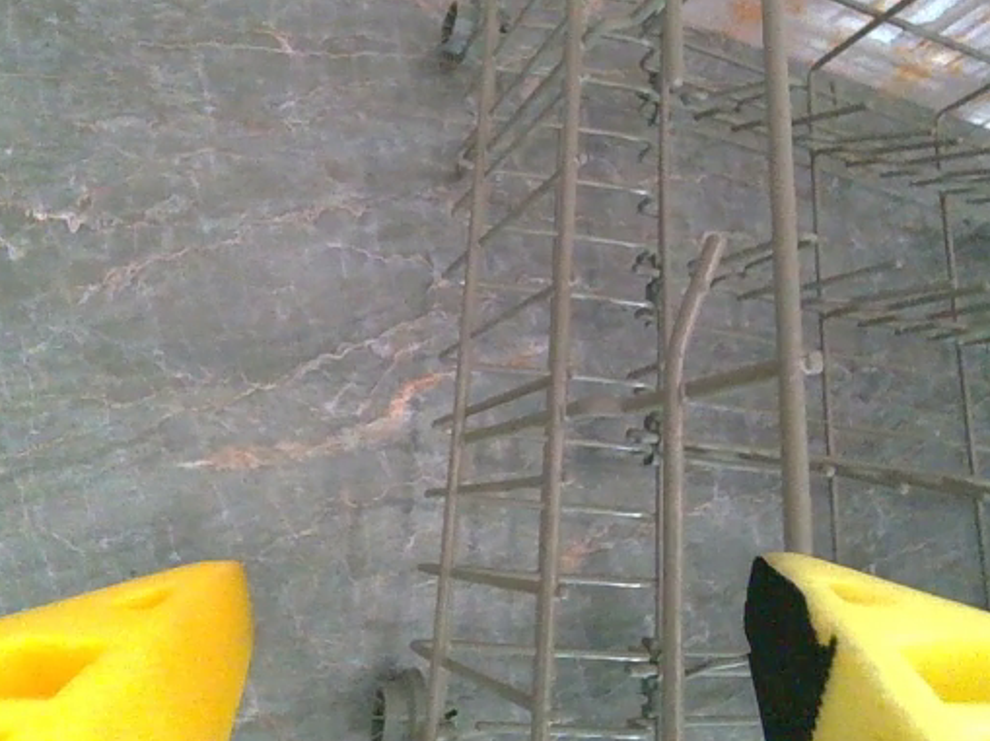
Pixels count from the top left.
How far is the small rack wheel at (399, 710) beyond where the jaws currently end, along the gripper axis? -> 13.4 centimetres.
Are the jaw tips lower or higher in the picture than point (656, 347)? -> Lower.
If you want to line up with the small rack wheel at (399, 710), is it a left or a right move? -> Left.
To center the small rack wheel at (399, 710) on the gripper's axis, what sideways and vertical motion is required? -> 3.8 centimetres to the left, 20.3 centimetres down.
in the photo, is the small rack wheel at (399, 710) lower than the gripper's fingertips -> Yes.
